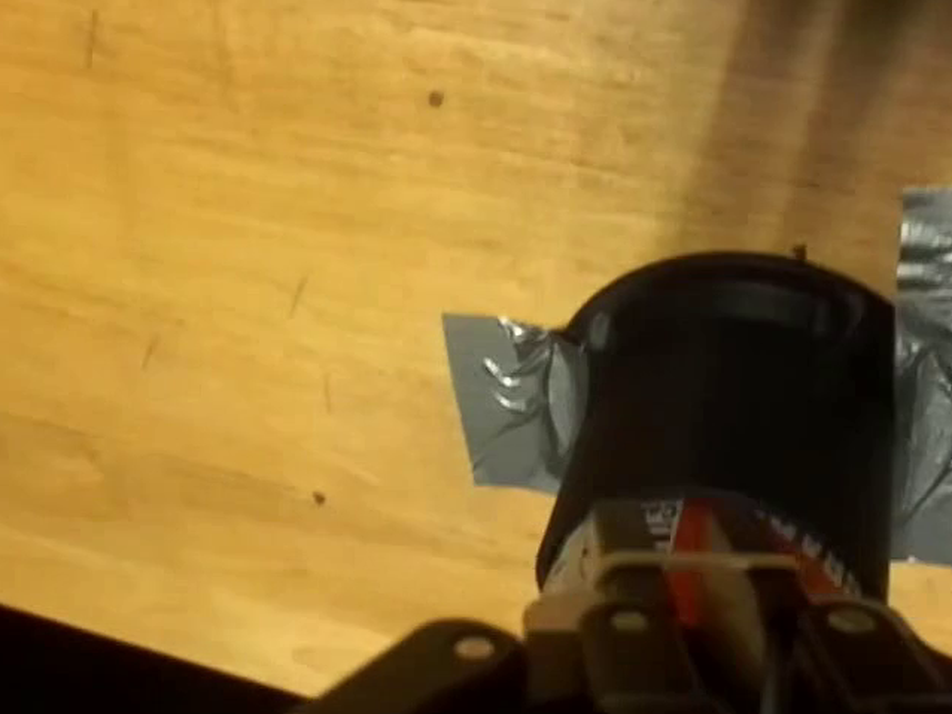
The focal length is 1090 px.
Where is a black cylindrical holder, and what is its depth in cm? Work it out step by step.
Pixel: (735, 342)
Opposite edges: (585, 414), (893, 431)
Size in the image = √((893 - 585)² + (431 - 414)²) = 308 px
Physical size ≈ 7.3 cm
Depth = focal length · physical size / size in the image = 1090 · 7.3 / 308 = 25.8 cm
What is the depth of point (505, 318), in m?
0.299
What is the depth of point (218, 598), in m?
0.460
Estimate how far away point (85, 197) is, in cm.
31.6
